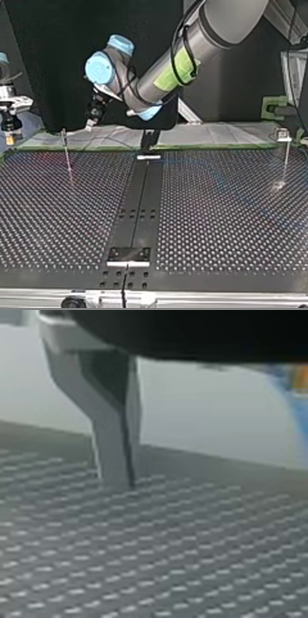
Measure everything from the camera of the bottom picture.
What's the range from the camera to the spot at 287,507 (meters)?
0.654 meters

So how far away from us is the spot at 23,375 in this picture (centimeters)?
116.7 centimeters

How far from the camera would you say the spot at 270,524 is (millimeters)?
619 millimeters

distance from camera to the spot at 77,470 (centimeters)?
64.9 centimeters

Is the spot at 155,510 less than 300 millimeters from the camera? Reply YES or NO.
NO

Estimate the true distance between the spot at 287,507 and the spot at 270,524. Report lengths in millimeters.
41 millimeters

